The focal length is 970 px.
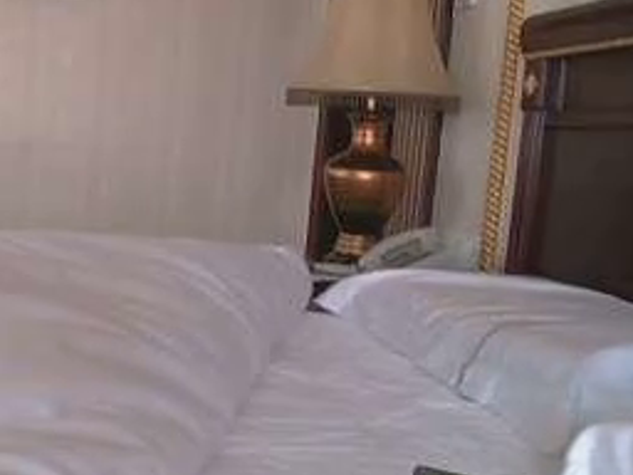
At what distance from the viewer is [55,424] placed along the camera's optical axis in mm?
617

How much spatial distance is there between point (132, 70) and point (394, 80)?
153.6 centimetres

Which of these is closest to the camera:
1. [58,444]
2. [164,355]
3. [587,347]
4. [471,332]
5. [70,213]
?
[58,444]

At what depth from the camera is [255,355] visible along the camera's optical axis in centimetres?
113.4

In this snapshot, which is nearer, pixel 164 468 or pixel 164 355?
pixel 164 468

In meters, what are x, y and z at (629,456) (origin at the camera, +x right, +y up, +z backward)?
(0.274, -0.197, -0.923)

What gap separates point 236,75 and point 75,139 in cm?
66.5

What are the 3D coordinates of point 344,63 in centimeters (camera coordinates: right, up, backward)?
(6.1, 42.8, -244.3)

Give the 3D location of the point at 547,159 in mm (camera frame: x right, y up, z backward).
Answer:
(451, 155, -2056)

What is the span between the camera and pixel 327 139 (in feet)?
12.276

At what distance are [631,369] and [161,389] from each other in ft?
2.214

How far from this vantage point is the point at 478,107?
2.472 m

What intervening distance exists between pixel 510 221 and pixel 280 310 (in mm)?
935

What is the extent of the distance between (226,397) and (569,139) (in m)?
1.230

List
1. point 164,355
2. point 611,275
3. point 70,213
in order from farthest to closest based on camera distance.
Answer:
point 70,213 → point 611,275 → point 164,355

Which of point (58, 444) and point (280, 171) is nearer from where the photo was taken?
point (58, 444)

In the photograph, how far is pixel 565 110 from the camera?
2008 mm

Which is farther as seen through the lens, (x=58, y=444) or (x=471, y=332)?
(x=471, y=332)

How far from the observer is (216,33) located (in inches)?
146.05

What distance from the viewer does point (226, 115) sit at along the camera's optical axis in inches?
147.73

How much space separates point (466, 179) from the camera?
2521 millimetres

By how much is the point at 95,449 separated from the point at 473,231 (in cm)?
189.6

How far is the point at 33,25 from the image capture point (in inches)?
138.57
